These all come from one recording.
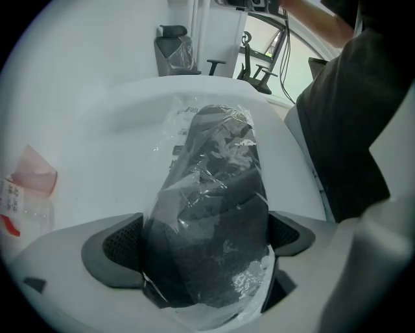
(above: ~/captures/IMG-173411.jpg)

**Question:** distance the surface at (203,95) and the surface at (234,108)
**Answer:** 8.6cm

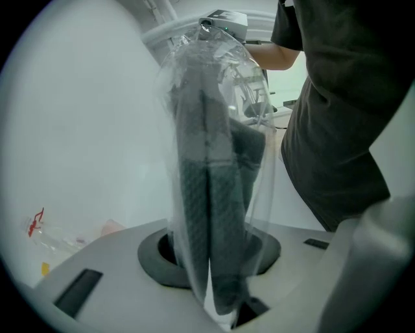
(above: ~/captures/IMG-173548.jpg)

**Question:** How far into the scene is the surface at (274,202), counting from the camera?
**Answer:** 21.6cm

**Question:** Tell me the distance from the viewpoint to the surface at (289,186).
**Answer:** 22.7cm

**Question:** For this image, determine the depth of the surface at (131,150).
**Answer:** 42.2cm

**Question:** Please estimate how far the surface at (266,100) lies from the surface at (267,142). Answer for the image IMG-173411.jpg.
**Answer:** 19.3cm

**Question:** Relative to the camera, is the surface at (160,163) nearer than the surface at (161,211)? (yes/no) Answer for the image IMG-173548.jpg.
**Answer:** no

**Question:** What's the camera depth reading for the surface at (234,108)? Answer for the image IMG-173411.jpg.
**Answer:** 19.3cm

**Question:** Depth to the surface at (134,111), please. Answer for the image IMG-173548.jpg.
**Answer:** 48.8cm

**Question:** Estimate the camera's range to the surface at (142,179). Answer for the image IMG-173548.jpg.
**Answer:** 46.1cm

